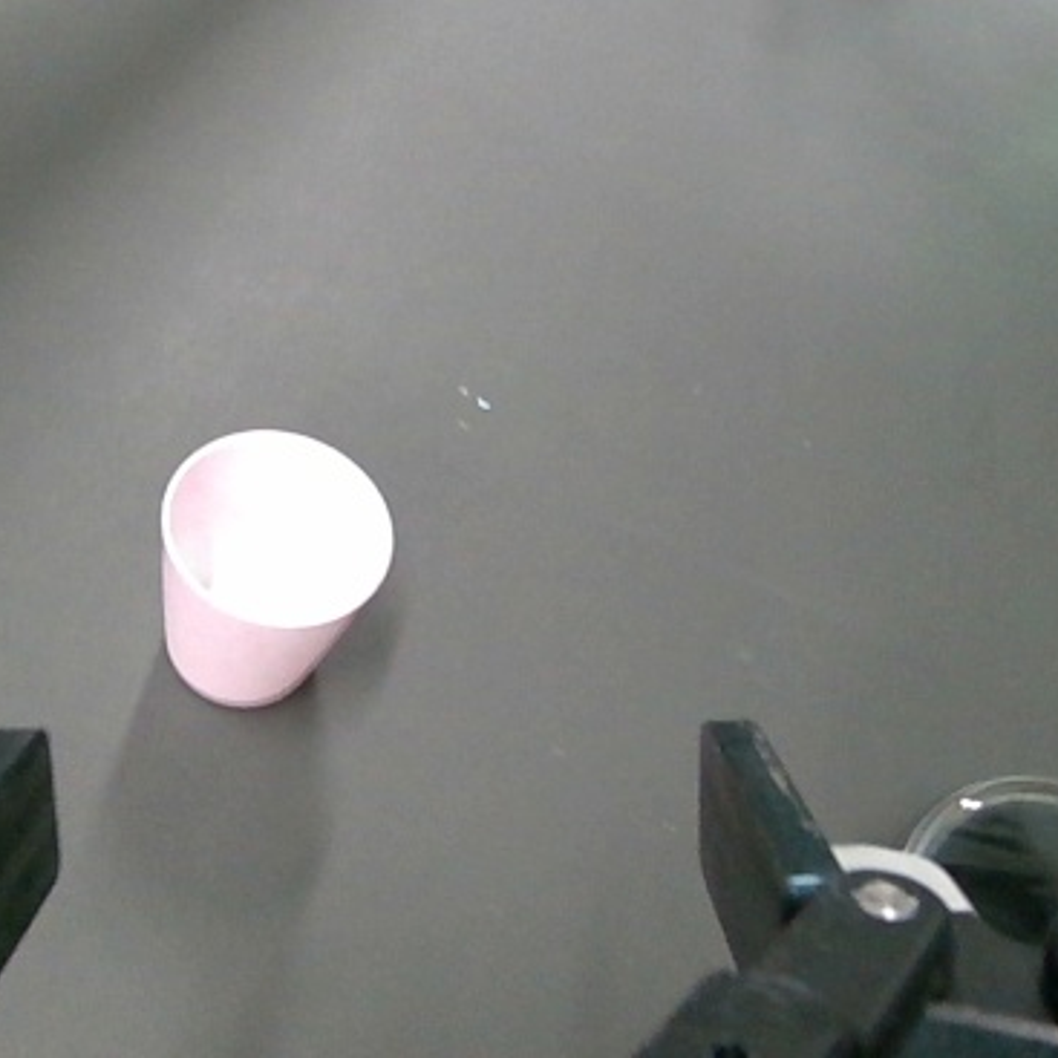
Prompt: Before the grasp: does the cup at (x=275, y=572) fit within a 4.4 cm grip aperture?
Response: no

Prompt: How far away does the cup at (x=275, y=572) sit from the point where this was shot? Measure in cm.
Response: 41.4 cm or so.

